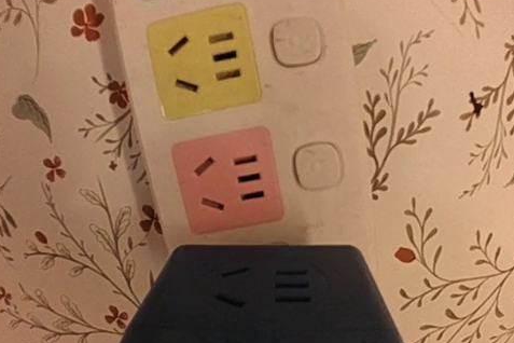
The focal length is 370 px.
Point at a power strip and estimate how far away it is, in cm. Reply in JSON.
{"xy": [235, 42], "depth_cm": 11.0}
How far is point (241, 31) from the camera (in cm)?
10.9
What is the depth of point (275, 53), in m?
0.111
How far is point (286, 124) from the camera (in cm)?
11.9
